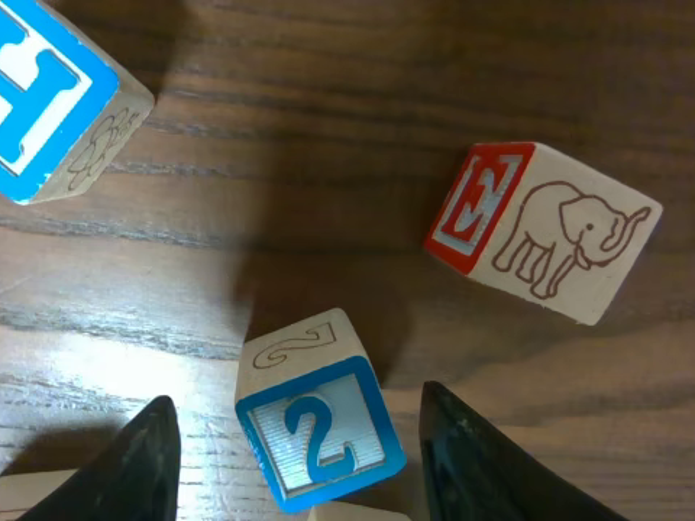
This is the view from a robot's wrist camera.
<question>Tell the distance of the fingers tips to the block at (543, 226).</question>
<answer>~6.5 centimetres.</answer>
